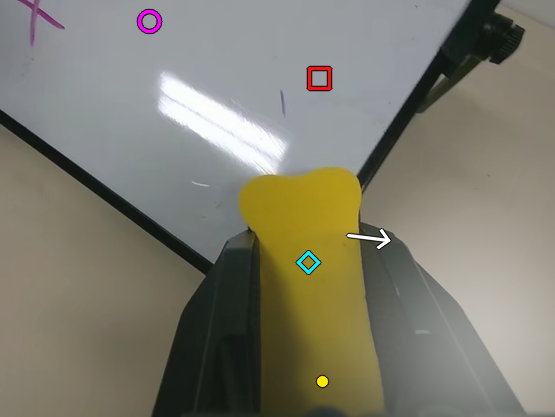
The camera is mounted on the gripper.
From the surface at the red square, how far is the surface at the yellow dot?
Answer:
9.0 centimetres
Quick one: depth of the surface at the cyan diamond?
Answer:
8.8 centimetres
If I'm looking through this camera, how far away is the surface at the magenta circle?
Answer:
12.6 centimetres
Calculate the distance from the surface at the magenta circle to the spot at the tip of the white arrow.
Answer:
11.6 centimetres
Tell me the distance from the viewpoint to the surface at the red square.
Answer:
11.3 centimetres
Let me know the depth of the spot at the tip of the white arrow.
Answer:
8.2 centimetres
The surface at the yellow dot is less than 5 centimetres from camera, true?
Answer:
no
